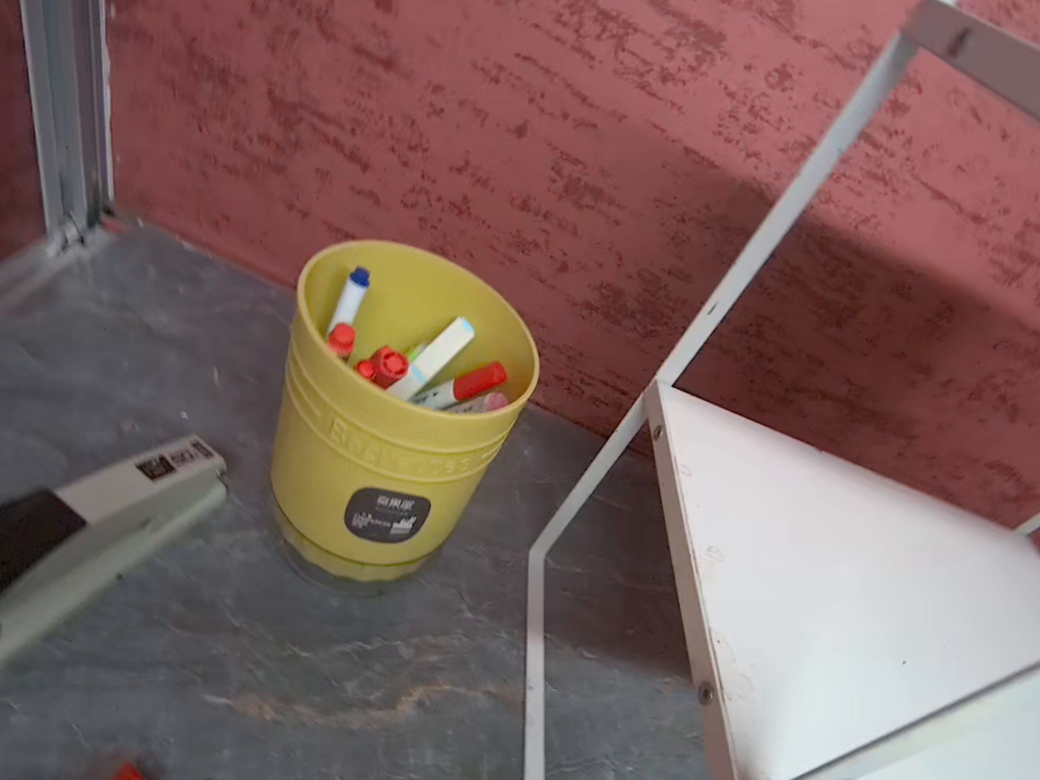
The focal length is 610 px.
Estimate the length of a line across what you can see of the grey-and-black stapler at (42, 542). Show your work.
Actual span ≈ 6.0 cm
Edges: (13, 498), (83, 605)
Apparent span = √((83 - 13)² + (605 - 498)²) = 128 px
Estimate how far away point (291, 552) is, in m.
0.357
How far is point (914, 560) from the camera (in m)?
0.323
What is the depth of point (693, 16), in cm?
36.9
